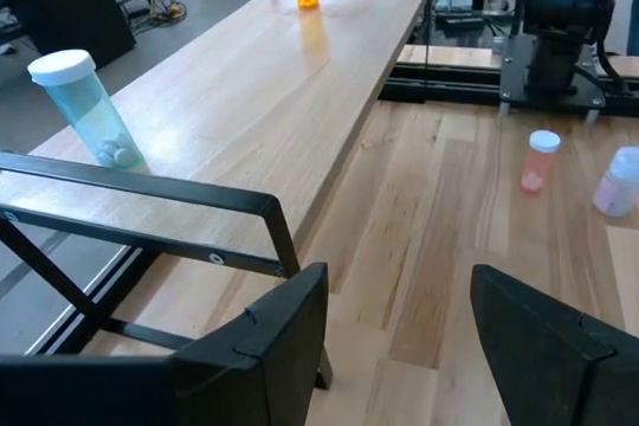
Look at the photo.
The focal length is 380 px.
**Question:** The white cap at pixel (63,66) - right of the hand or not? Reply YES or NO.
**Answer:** NO

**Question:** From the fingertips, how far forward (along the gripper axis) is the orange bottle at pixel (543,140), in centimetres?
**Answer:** 26.5 cm

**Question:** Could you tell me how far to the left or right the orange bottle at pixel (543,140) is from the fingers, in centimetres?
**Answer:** 15.0 cm right

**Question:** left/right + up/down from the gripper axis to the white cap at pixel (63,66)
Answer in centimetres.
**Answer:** 15.6 cm left and 6.0 cm up

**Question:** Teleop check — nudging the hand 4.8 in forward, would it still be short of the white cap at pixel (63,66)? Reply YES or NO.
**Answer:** NO

